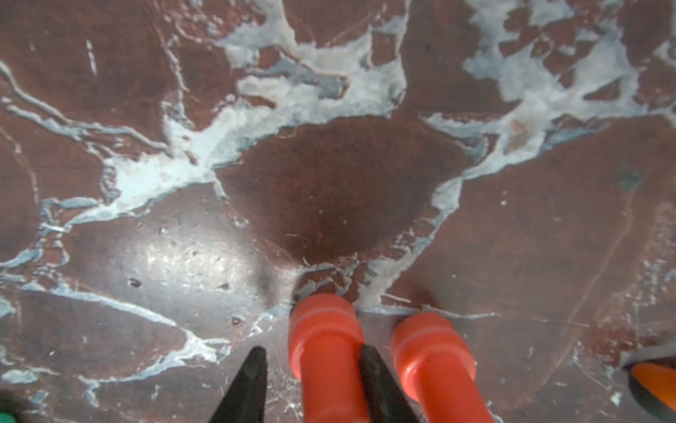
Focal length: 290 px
Q: Please report the distance between the lens and the point at (x=75, y=296).
A. 34.5 cm
B. 9.8 cm
C. 18.4 cm
D. 5.2 cm
A: B. 9.8 cm
Q: If you measured from the camera, would the point at (x=564, y=174) or the point at (x=202, y=85) be closer?
A. the point at (x=202, y=85)
B. the point at (x=564, y=174)
A: A. the point at (x=202, y=85)
Q: Depth-wise, the point at (x=278, y=384) or the point at (x=90, y=277): which comes first?
A. the point at (x=90, y=277)
B. the point at (x=278, y=384)
A: A. the point at (x=90, y=277)
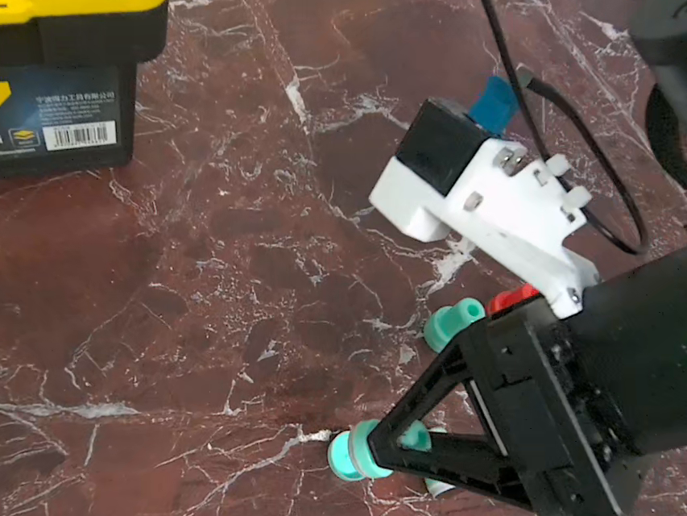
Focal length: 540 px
Q: Please report the distance between the lens and the point at (x=7, y=377).
A. 27.0 cm
B. 49.4 cm
C. 14.7 cm
A: A. 27.0 cm
Q: If you measured from the camera, would the point at (x=218, y=189) or the point at (x=128, y=305) be closer?
A. the point at (x=128, y=305)
B. the point at (x=218, y=189)
A: A. the point at (x=128, y=305)
Q: Depth-wise, the point at (x=657, y=5) or the point at (x=344, y=451): which comes first?
A. the point at (x=344, y=451)
B. the point at (x=657, y=5)
A: B. the point at (x=657, y=5)
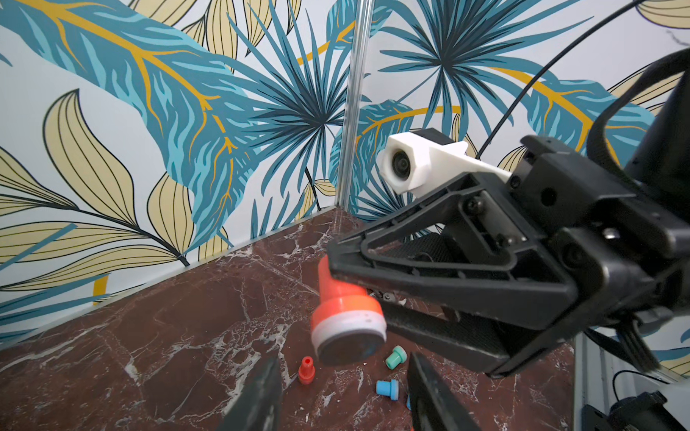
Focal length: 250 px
Q: Please report the distance between the lens and the point at (x=61, y=207).
A. 40.9 cm
B. 19.4 cm
A: A. 40.9 cm
Q: If you measured from the camera, would the point at (x=262, y=375) or the point at (x=135, y=425) be closer?
A. the point at (x=135, y=425)
B. the point at (x=262, y=375)
A: B. the point at (x=262, y=375)
Q: Depth-wise, the point at (x=430, y=213) or the point at (x=240, y=325): which comes first?
A. the point at (x=430, y=213)
B. the point at (x=240, y=325)
A: A. the point at (x=430, y=213)
